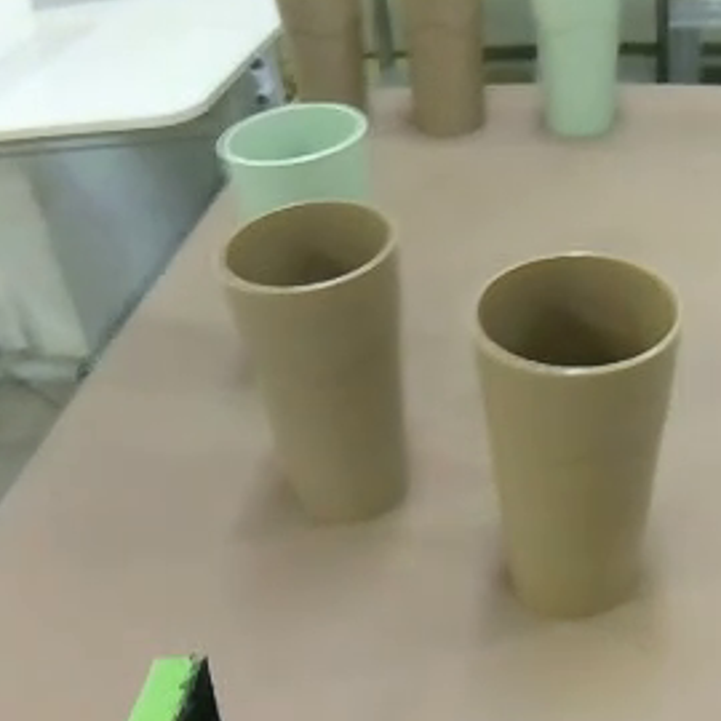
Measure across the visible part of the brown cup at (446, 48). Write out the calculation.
Physical size: about 7.1 cm
Opposite edges: (407, 48), (482, 48)
Size in pixels = 482 - 407 = 75 px
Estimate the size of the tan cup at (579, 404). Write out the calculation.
Physical size: about 17.3 cm
Opposite edges: (579, 255), (579, 615)
Size in pixels = 615 - 255 = 360 px
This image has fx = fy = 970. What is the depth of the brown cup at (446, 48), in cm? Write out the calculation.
Distance from the camera = focal length * physical size / size in pixels = 970 * 7.1 / 75 = 91.8 cm
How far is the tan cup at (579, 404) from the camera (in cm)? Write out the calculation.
Distance from the camera = focal length * physical size / size in pixels = 970 * 17.3 / 360 = 46.6 cm
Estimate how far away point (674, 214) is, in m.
0.76
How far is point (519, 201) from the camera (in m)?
0.81
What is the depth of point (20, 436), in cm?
215.5
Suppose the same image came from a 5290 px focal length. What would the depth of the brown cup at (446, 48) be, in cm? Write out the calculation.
Distance from the camera = focal length * physical size / size in pixels = 5290 * 7.1 / 75 = 500.8 cm
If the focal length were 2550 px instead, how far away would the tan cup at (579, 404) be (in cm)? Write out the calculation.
Distance from the camera = focal length * physical size / size in pixels = 2550 * 17.3 / 360 = 122.5 cm
